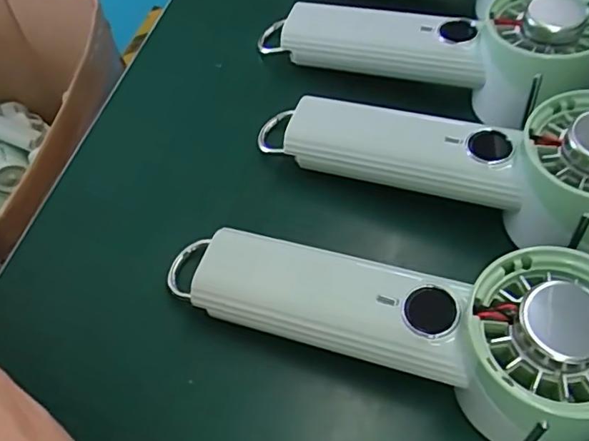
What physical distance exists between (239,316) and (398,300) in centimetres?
6.9

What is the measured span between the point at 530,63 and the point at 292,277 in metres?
0.155

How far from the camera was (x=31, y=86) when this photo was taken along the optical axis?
1.088 meters

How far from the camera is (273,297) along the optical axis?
0.237 metres

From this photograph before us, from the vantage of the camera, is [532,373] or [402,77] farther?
[402,77]

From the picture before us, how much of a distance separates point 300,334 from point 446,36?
18.4 cm

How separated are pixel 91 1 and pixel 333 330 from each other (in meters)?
0.844

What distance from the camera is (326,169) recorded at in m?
0.294

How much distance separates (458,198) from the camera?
0.897 ft

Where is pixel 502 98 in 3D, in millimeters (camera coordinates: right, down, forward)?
(110, -65, 293)

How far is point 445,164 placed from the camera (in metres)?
0.262

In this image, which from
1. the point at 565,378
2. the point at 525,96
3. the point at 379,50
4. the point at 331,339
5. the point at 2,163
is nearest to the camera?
the point at 565,378

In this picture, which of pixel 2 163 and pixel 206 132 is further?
pixel 2 163

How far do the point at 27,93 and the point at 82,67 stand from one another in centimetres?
32.3

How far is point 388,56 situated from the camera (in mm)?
313

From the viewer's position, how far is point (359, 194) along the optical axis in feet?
0.979

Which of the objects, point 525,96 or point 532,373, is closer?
point 532,373

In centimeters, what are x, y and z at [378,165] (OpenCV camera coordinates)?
(4.2, -2.7, 27.6)

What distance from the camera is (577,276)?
207 millimetres

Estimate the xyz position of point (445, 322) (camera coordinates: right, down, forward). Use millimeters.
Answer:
(58, 40, 216)

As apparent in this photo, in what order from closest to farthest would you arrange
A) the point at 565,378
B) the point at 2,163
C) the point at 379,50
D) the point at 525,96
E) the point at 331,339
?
1. the point at 565,378
2. the point at 331,339
3. the point at 525,96
4. the point at 379,50
5. the point at 2,163

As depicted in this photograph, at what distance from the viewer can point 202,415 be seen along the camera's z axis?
29.4cm

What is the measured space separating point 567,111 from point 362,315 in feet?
0.443
